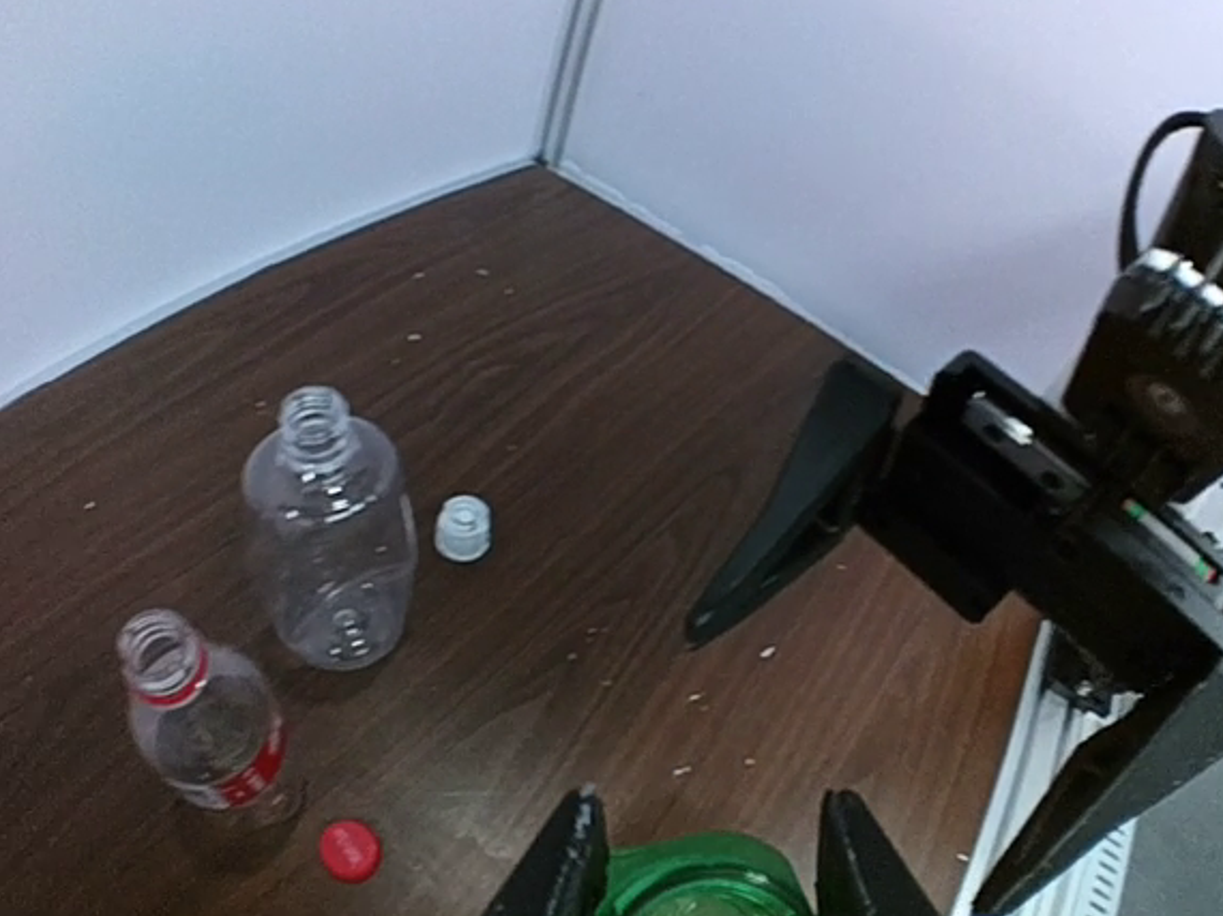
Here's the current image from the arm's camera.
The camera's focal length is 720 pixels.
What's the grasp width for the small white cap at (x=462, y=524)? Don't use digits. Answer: three centimetres
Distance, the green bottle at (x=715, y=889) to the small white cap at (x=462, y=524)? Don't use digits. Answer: thirty-five centimetres
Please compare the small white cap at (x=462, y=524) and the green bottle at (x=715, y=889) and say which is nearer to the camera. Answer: the green bottle
